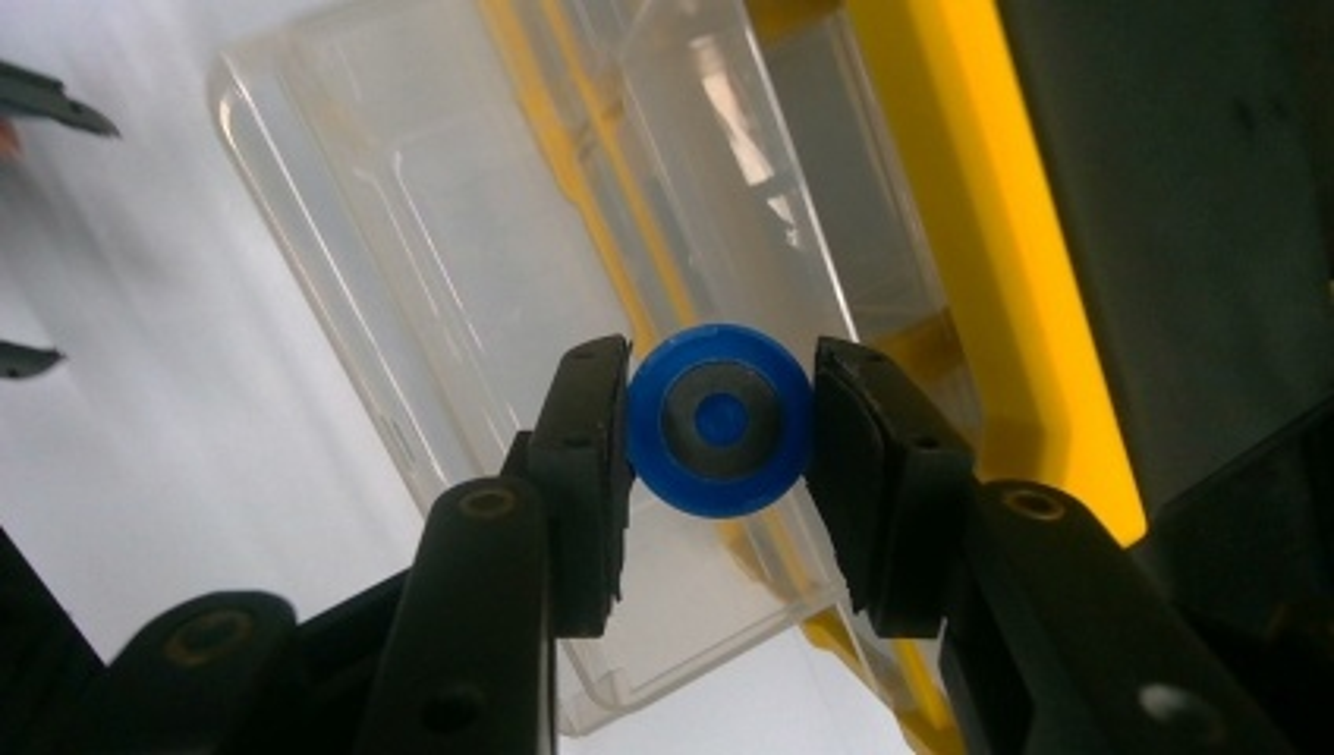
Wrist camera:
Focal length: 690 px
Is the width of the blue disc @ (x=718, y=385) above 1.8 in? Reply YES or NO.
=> NO
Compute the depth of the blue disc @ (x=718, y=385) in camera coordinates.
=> 9.0 cm
